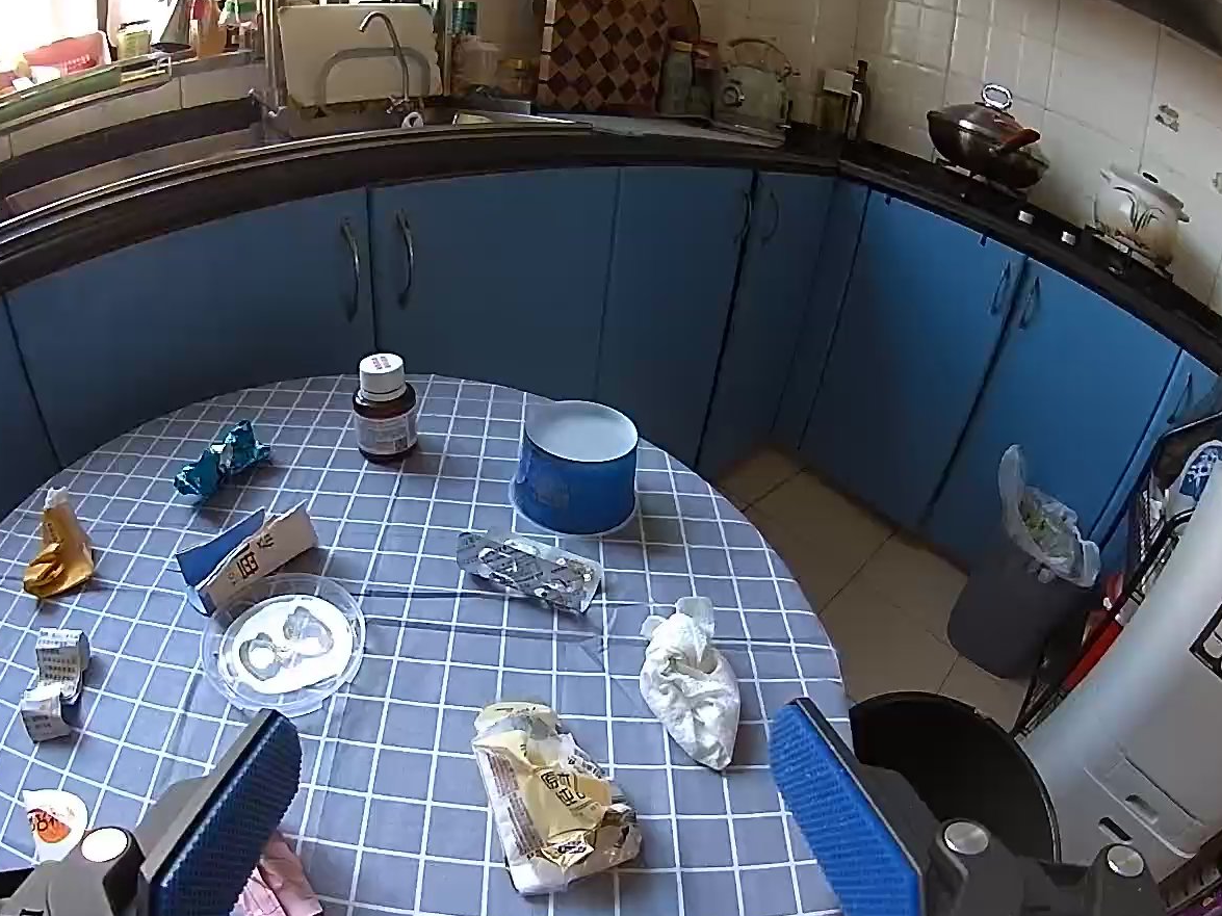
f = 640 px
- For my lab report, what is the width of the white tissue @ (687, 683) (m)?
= 0.046
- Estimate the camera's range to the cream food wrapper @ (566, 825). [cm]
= 23.9
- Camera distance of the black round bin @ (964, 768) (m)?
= 0.390
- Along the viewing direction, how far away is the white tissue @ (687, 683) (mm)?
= 290
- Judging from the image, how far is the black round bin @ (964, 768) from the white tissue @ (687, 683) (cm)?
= 30.1
